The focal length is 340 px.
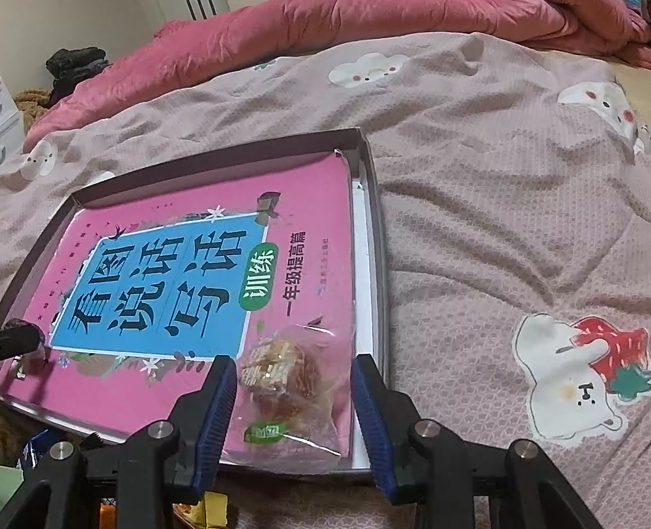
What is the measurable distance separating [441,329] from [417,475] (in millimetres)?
103

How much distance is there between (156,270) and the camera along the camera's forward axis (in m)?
0.219

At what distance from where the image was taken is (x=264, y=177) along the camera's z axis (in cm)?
26.7

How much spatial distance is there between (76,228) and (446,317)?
0.338 m

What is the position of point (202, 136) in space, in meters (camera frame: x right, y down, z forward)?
(-0.132, -0.143, 0.341)

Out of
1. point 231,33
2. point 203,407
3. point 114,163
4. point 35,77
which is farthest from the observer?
point 35,77

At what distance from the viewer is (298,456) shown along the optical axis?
0.104 meters

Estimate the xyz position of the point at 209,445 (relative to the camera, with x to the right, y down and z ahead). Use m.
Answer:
(-0.028, 0.044, 0.072)

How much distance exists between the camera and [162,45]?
67.1cm

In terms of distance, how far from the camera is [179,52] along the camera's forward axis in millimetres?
554

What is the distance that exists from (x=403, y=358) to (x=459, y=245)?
74mm

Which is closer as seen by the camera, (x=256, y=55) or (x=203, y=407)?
(x=203, y=407)

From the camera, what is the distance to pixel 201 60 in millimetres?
541

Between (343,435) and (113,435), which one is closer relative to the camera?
(343,435)

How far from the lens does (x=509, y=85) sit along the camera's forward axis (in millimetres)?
290

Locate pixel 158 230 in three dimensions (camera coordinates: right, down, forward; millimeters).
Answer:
(-134, -28, 251)

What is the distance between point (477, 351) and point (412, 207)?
0.101m

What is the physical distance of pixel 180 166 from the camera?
0.892 ft

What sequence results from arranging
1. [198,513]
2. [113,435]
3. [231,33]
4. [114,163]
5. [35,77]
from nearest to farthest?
[198,513] → [113,435] → [114,163] → [231,33] → [35,77]

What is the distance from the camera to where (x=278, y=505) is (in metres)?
0.116

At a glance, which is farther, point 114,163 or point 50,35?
point 50,35

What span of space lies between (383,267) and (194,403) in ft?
0.333

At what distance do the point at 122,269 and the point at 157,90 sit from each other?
0.499 metres
